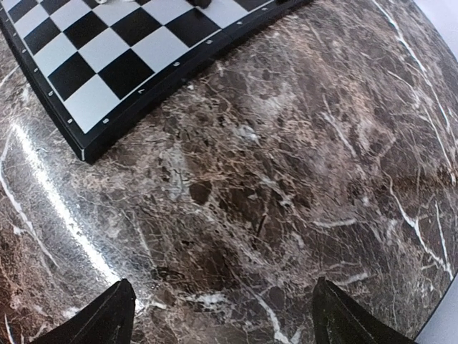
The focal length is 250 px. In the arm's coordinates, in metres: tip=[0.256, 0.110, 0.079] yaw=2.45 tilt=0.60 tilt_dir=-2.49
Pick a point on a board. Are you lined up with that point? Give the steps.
Board: pixel (97, 62)
Where the gripper would land if lowered vertically: (207, 261)
Gap right in the picture ≈ -0.085 m
Gap up in the picture ≈ 0.141 m
Picture right, in the arm's axes = (cos(yaw), sin(yaw)) = (cos(2.45), sin(2.45)) = (-0.770, 0.638)
Picture up, in the arm's axes = (-sin(yaw), cos(yaw)) = (-0.638, -0.770)
Move = gap right × picture right + gap up × picture up = -0.085 × (-0.770, 0.638) + 0.141 × (-0.638, -0.770) = (-0.025, -0.163) m
Goal = tip + move = (0.256, 0.110) + (-0.025, -0.163) = (0.231, -0.053) m
Distance to move = √((-0.025)² + (-0.163)²) = 0.165 m
Lined up (within 0.02 m)? 0.165 ≥ 0.02, so no
